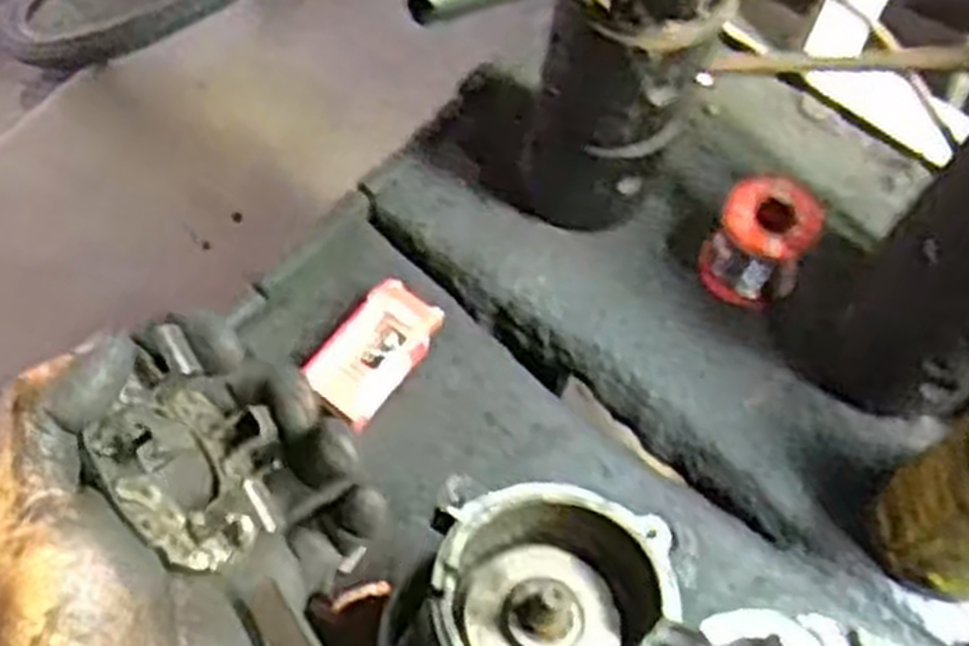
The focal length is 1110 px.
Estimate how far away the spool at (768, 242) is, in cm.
61.5
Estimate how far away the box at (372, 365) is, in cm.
62.4
